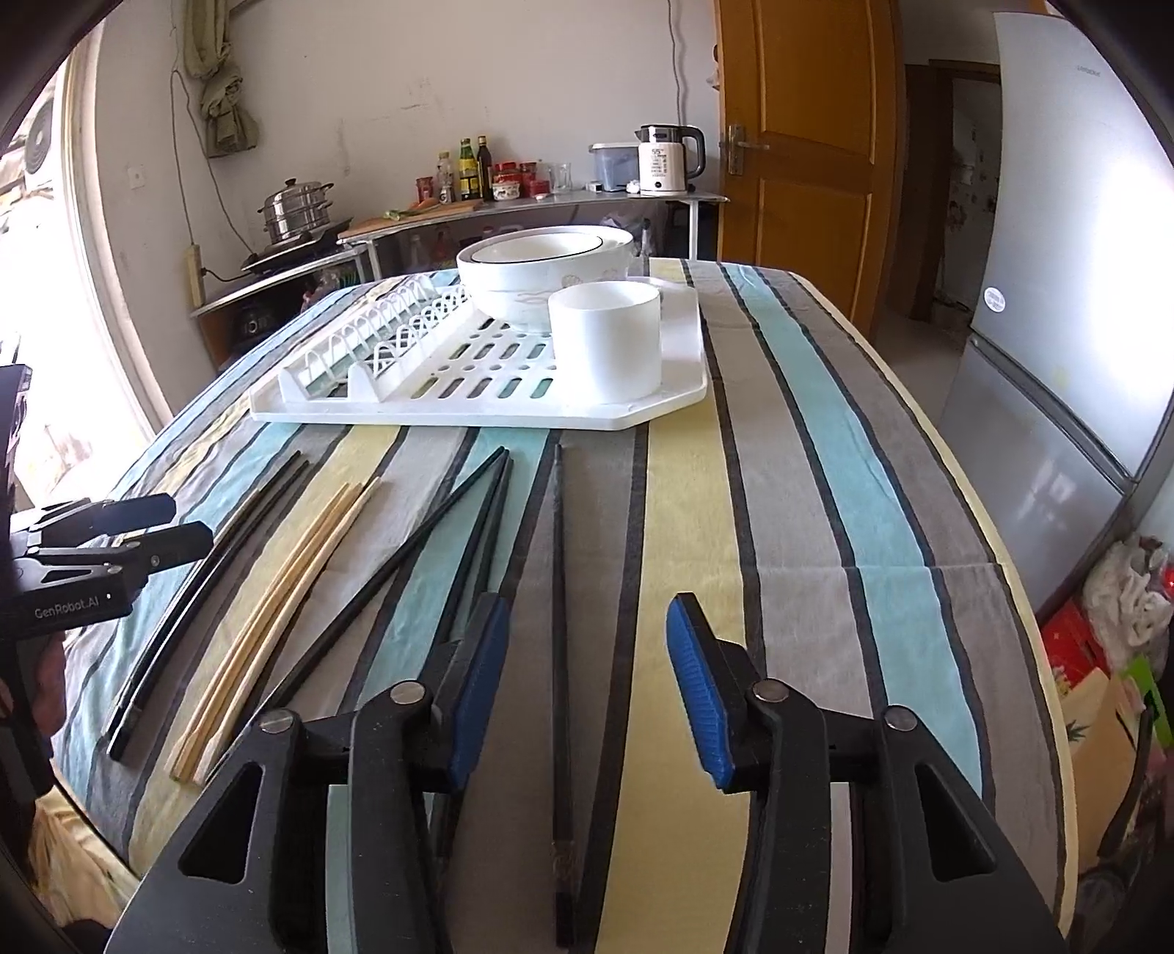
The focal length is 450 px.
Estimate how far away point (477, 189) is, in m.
1.36
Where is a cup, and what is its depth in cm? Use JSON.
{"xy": [605, 341], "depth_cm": 24.2}
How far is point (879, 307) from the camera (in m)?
1.53
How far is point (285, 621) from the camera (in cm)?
17.4
